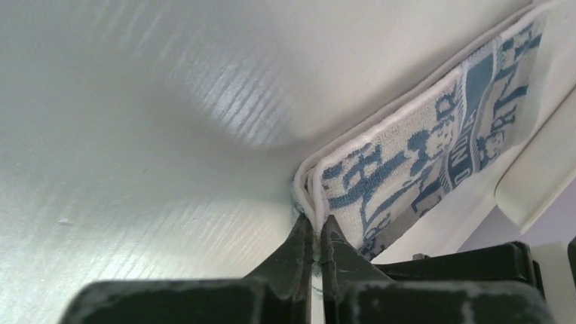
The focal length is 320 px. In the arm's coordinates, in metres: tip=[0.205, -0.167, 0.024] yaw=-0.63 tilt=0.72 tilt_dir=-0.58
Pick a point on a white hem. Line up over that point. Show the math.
White hem: at (311, 197)
Where the gripper would land: (292, 196)
Error right in the image ≈ 0.002 m
Error up in the image ≈ 0.010 m
Image right, in the arm's axes = (cos(yaw), sin(yaw)) = (cos(-0.63), sin(-0.63)) = (0.808, -0.589)
Image up, in the arm's axes = (-sin(yaw), cos(yaw)) = (0.589, 0.808)
Move = error right × image right + error up × image up = 0.002 × (0.808, -0.589) + 0.010 × (0.589, 0.808) = (0.008, 0.007) m
New position = tip + move = (0.205, -0.167) + (0.008, 0.007) = (0.213, -0.160) m
Distance to move = √(0.008² + 0.007²) = 0.011 m
Lined up before the move (within 0.02 m)? 0.011 < 0.02, so yes
